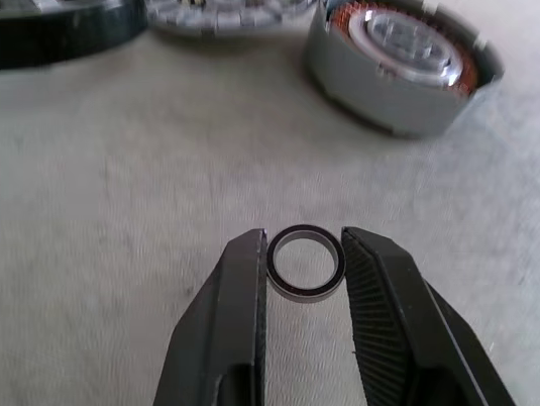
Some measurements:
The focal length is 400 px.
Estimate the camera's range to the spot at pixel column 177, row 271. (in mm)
116
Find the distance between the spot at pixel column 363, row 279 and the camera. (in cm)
8.3
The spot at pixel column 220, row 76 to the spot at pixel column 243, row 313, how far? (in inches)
5.4
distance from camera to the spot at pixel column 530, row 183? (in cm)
18.4
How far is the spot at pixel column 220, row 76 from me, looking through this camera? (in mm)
178
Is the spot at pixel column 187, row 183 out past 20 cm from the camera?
Nope
